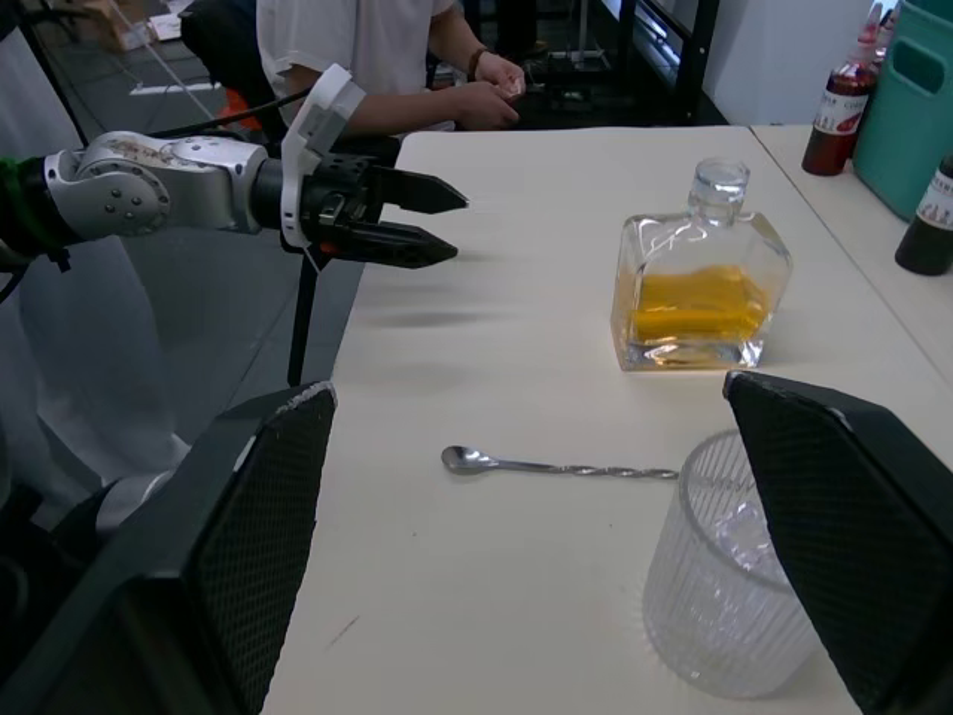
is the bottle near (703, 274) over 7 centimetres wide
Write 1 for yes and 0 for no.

1

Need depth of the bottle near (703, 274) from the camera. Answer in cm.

34.5

